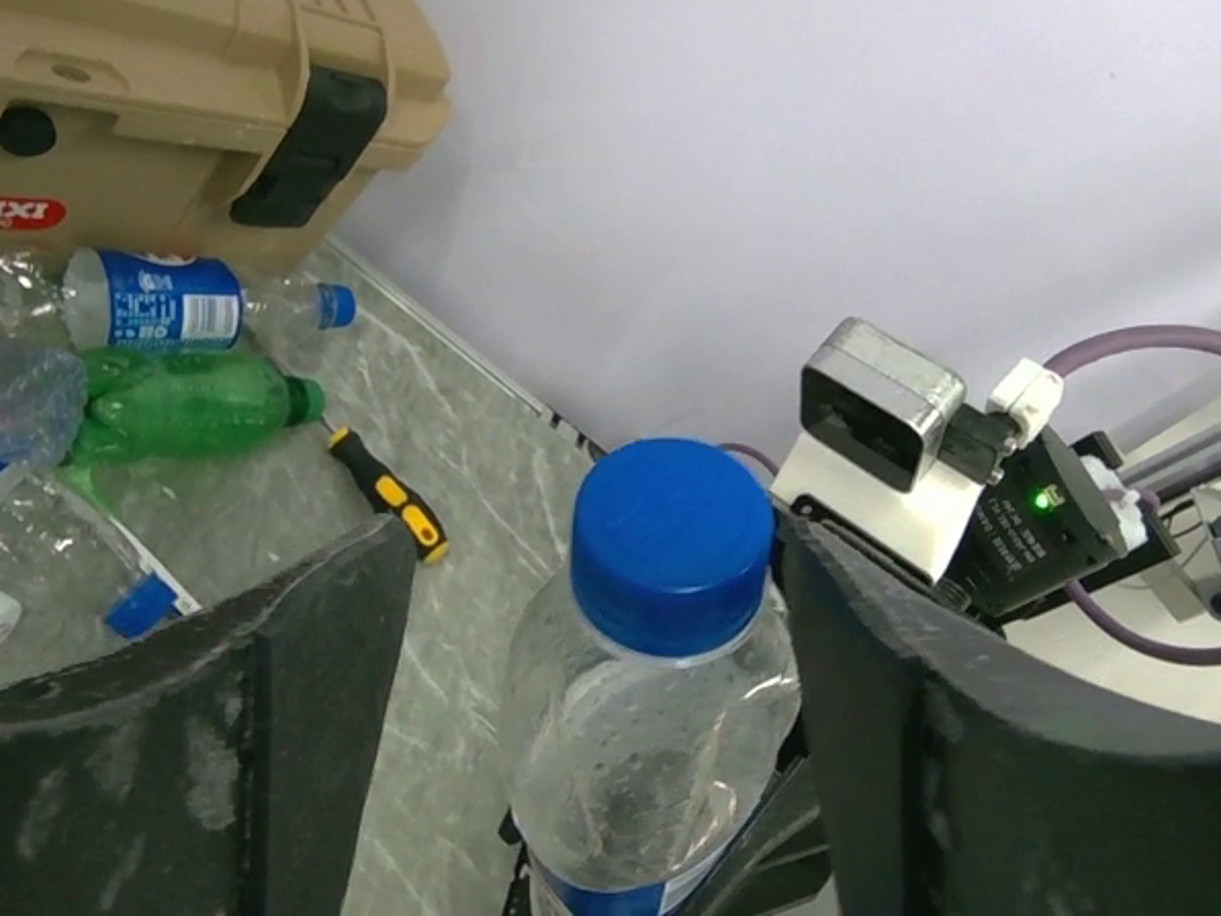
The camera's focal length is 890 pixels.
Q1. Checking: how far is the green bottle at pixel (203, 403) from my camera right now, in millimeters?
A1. Approx. 476mm

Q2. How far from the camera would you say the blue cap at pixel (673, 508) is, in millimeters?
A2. Approx. 129mm

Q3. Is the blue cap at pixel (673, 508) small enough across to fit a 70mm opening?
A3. Yes

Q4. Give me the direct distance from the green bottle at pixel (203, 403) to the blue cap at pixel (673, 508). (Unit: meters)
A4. Approx. 0.421m

